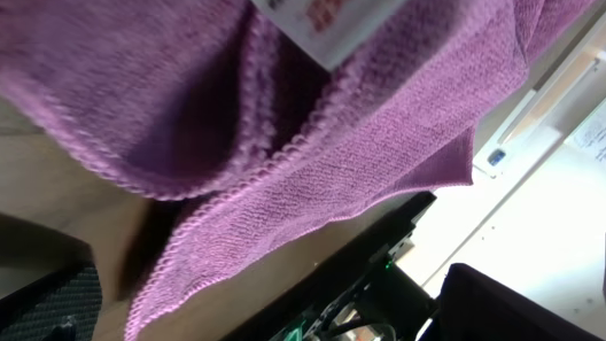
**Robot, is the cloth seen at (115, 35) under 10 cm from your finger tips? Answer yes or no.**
Yes.

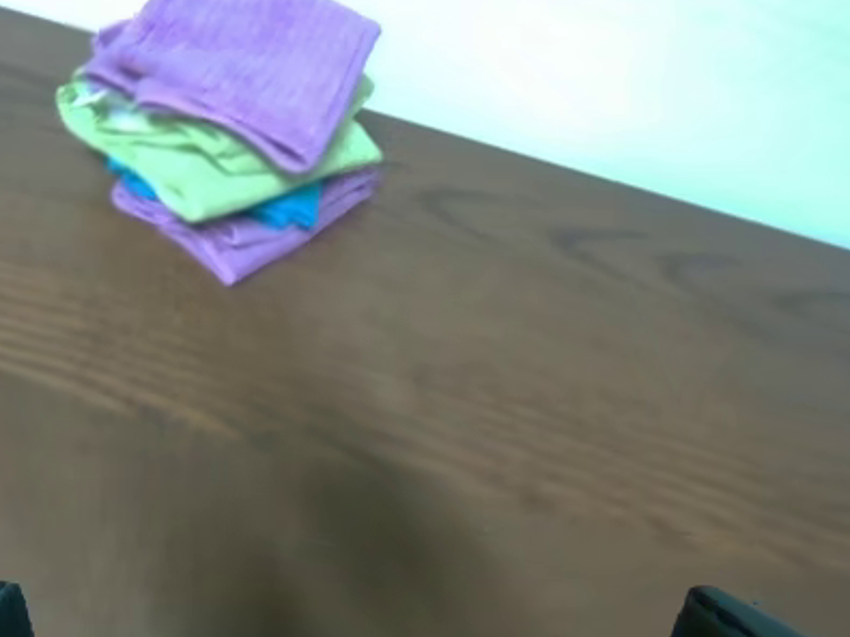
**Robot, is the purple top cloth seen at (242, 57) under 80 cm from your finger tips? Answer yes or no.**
Yes.

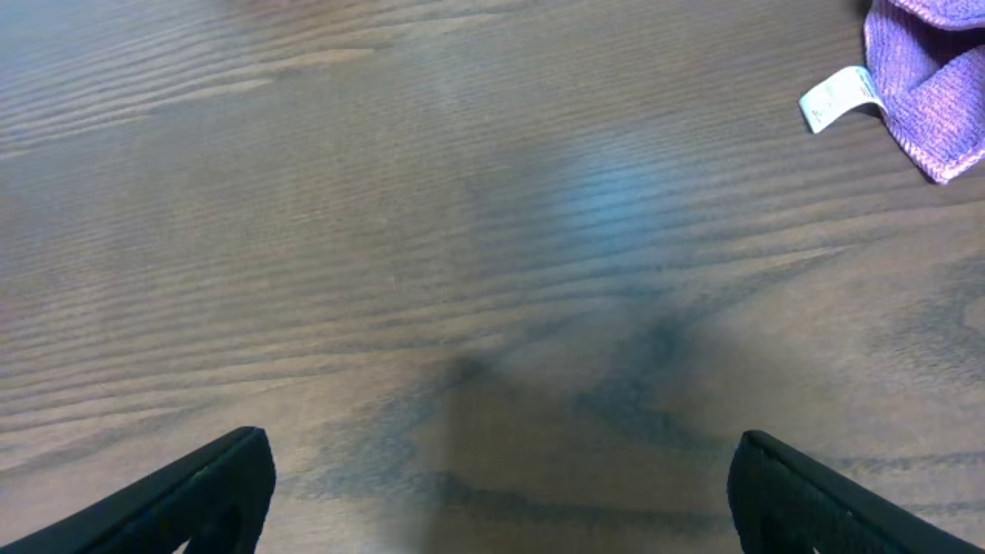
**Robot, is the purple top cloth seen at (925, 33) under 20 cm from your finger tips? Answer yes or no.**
No.

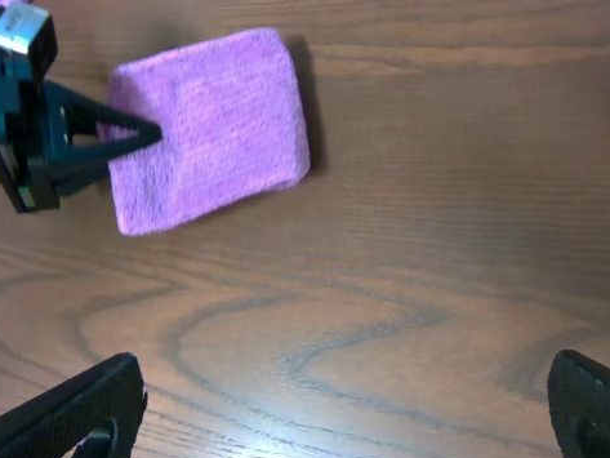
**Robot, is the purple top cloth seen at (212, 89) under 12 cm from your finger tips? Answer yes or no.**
No.

